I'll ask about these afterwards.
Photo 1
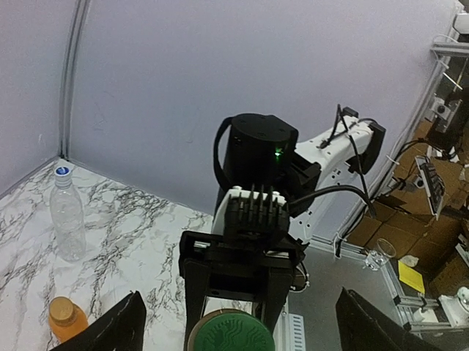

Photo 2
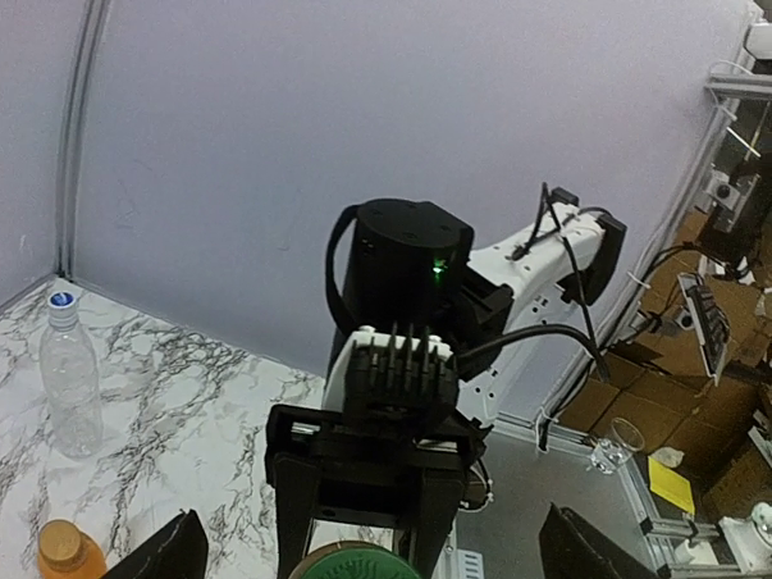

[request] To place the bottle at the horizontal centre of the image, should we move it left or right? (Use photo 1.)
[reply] right
